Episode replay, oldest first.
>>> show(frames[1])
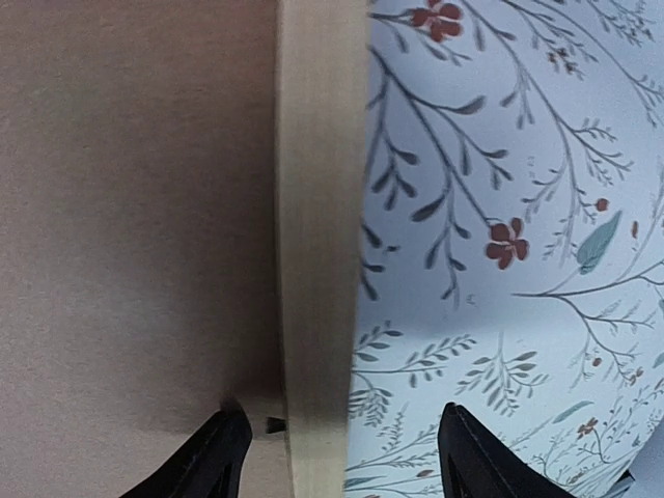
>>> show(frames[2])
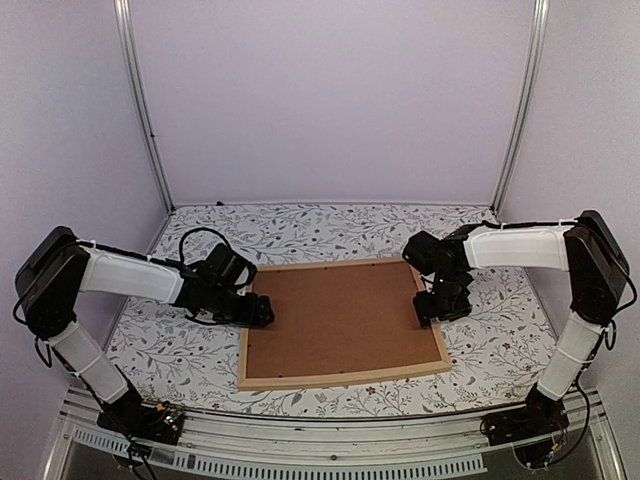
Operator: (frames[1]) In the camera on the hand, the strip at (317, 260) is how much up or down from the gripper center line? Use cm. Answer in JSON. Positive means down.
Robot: {"down_cm": -4.9}
